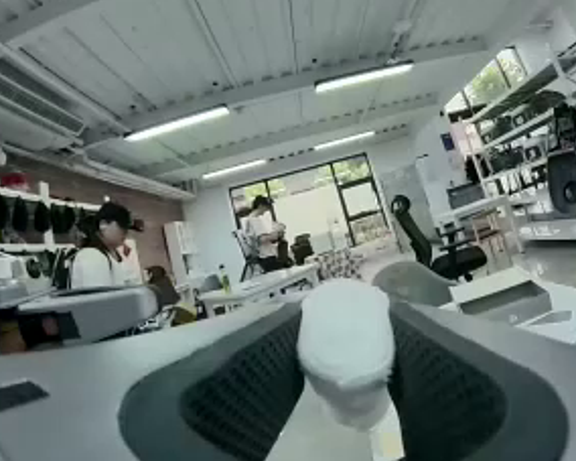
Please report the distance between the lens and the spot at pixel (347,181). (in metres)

4.92 meters

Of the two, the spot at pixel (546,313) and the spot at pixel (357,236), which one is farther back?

the spot at pixel (357,236)

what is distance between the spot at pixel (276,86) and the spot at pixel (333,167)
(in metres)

1.89 meters

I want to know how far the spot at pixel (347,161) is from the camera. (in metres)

4.92 meters

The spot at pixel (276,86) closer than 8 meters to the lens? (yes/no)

yes

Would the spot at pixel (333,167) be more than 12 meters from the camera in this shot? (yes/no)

no

